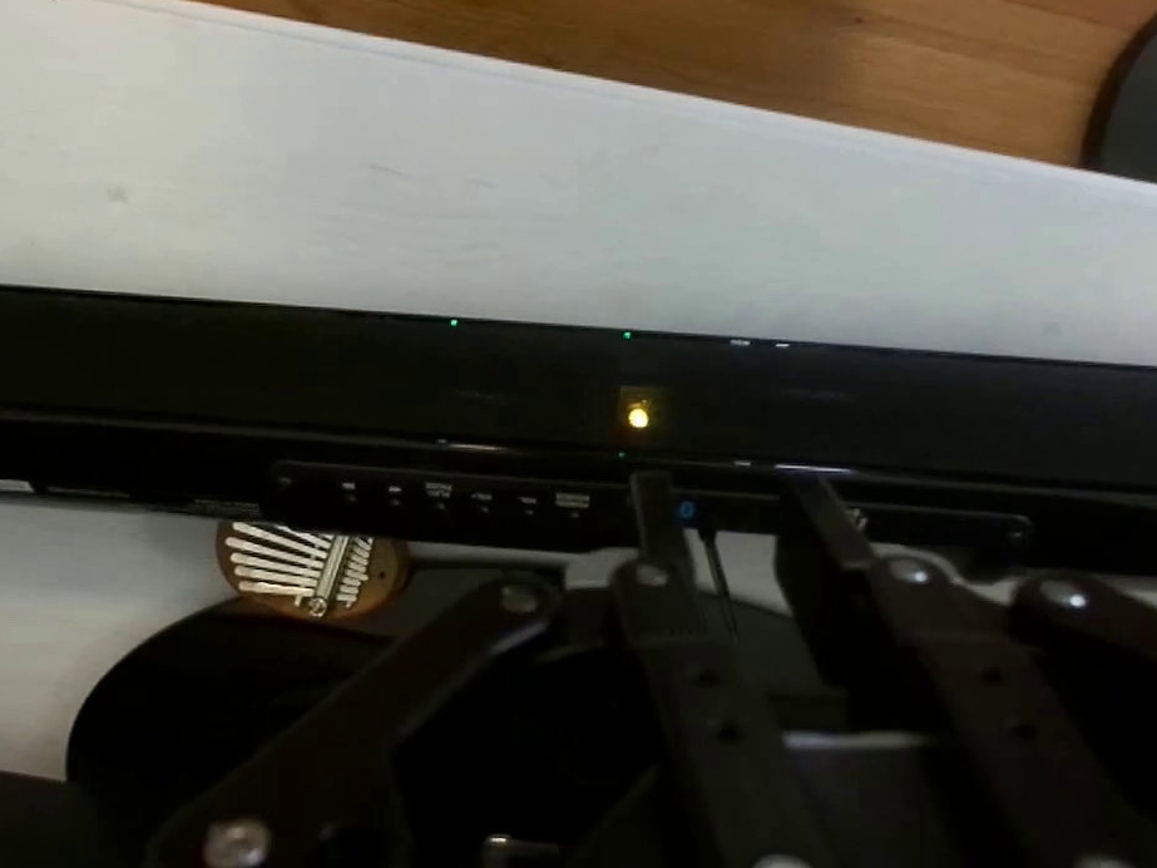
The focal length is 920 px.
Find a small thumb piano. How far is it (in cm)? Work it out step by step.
Location: (310, 571)
Edge pixels: (216, 560), (401, 586)
Size in pixels = √((401 − 216)² + (586 − 560)²) = 187 px
Physical size ≈ 6.8 cm
Distance = focal length × physical size ÷ size in pixels = 920 × 6.8 ÷ 187 = 33.5 cm
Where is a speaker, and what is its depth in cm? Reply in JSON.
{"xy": [235, 356], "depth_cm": 28.6}
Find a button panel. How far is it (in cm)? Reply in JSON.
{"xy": [459, 497], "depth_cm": 26.5}
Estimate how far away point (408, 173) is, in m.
0.333
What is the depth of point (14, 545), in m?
0.368
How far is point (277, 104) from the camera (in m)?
0.330
